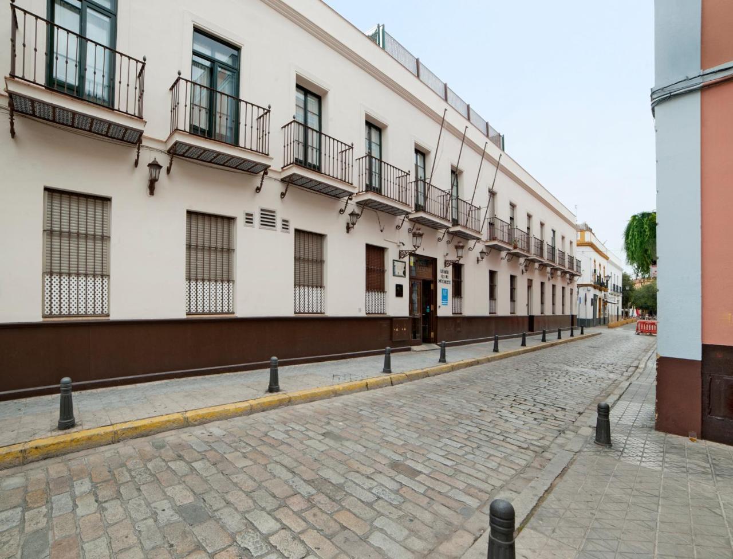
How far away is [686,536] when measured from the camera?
109 inches

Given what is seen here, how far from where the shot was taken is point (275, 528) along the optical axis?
110 inches

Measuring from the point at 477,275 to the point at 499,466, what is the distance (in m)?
13.3

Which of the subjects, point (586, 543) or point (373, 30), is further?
point (373, 30)

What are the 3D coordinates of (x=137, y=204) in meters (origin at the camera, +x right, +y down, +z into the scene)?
(-4.27, -1.39, 6.99)

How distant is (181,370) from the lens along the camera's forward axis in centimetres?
736

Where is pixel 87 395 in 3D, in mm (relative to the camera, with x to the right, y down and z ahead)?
(-4496, 1867, 6051)

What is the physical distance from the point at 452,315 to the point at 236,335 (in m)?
9.03

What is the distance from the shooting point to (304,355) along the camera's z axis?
938 cm

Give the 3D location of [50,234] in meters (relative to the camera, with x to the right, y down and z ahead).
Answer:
(-5.26, -0.74, 6.25)

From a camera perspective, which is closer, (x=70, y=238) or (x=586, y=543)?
(x=586, y=543)

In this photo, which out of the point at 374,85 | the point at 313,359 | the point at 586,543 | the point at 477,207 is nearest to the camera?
the point at 586,543

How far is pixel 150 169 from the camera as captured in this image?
702cm

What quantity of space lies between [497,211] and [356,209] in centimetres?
1054

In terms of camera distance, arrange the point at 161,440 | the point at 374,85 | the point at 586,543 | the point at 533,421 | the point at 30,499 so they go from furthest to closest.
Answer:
the point at 374,85 > the point at 533,421 > the point at 161,440 > the point at 30,499 > the point at 586,543

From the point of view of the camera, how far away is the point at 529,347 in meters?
14.6

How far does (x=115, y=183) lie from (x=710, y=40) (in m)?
9.34

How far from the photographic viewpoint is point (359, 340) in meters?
10.9

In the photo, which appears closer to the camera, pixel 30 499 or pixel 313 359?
pixel 30 499

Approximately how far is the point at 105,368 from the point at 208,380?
1.69 meters

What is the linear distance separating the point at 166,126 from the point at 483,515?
820 cm

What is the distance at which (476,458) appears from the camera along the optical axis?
421 centimetres

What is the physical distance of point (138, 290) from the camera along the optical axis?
6.97m
